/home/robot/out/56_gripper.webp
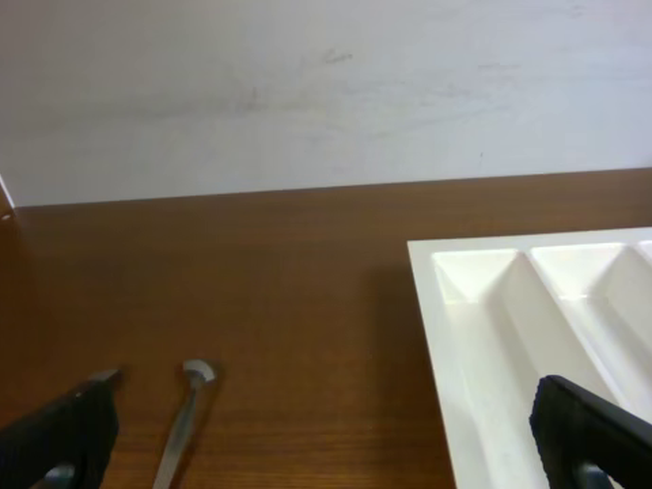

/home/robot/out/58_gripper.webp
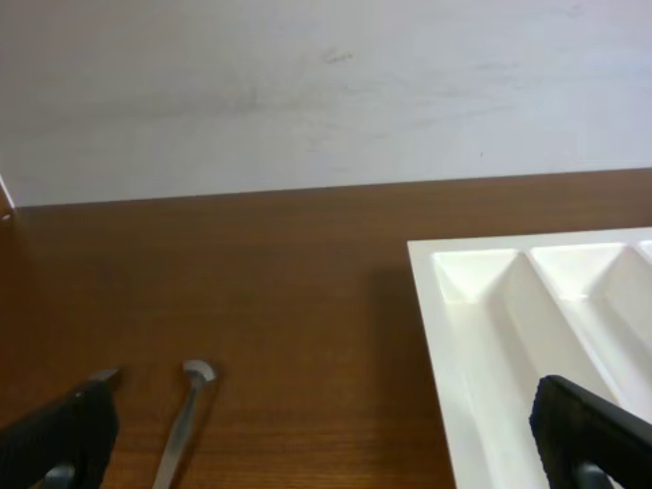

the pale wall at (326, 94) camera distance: 0.559 m
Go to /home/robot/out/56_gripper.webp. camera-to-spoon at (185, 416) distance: 0.301 m
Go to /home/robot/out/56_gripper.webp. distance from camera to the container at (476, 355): 0.330 m
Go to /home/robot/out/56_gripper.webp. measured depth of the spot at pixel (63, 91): 0.574 m
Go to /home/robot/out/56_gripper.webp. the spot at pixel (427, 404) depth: 0.294 m
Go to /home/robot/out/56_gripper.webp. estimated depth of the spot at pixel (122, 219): 0.591 m
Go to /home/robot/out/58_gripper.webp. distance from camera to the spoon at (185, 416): 0.301 m
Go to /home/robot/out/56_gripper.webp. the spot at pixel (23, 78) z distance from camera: 0.568 m
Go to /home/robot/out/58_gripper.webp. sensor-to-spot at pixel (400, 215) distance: 0.530 m
